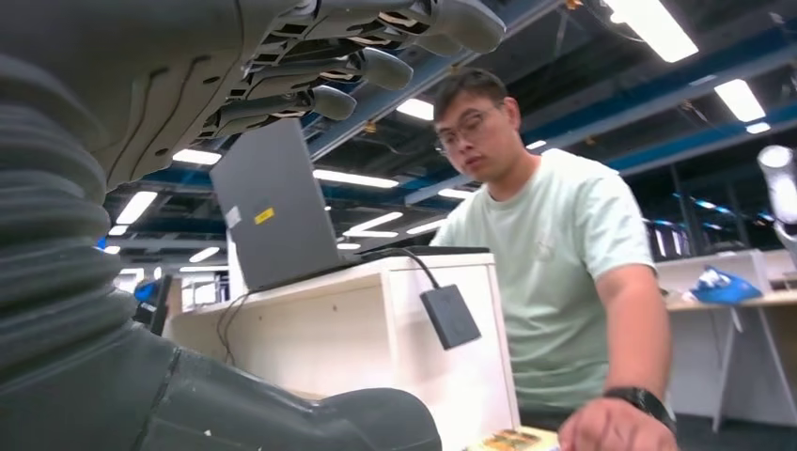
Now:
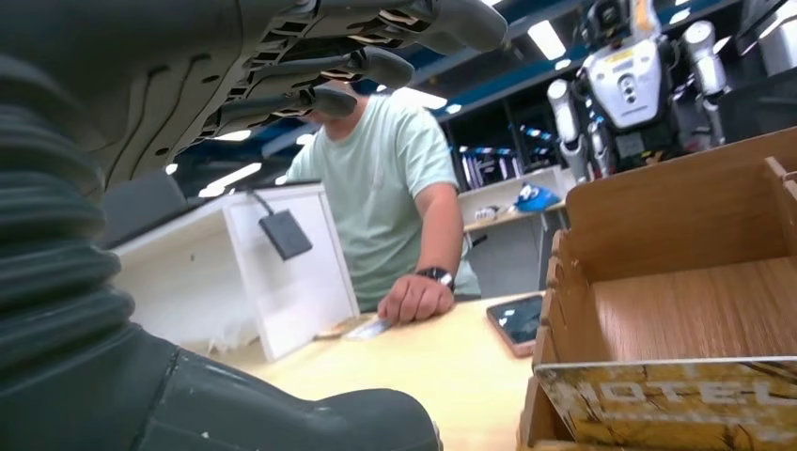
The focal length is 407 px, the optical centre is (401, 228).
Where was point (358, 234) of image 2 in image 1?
[514, 312]
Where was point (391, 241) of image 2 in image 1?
[556, 327]
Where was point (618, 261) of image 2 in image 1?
out of view
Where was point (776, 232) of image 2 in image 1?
out of view
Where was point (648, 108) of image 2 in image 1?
out of view
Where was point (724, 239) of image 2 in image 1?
out of view
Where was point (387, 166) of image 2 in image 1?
[561, 235]
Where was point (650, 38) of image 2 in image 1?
out of view
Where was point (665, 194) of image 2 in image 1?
out of view
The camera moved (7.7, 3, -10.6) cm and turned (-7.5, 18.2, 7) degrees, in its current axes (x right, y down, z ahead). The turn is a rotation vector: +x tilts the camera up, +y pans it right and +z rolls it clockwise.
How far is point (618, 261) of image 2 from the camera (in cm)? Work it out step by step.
Same point in image 1: out of view, so can't triangulate
Depth ≈ 23.3 cm
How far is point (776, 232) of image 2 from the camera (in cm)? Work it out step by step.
Same point in image 1: out of view, so can't triangulate
Depth ≈ 19.7 cm
